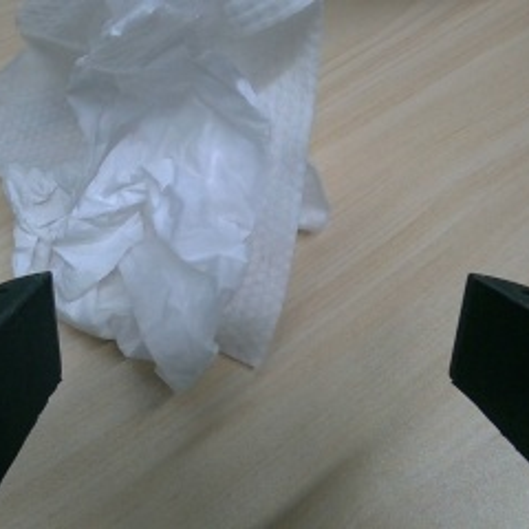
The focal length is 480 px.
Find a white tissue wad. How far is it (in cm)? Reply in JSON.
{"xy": [137, 126], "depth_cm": 14.0}
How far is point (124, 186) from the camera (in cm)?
13.7
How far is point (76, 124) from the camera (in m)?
0.19
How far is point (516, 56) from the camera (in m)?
0.21
